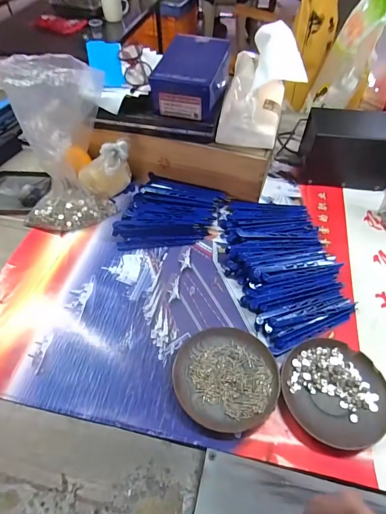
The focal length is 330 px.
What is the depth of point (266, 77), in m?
0.442
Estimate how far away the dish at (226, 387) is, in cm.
37.6
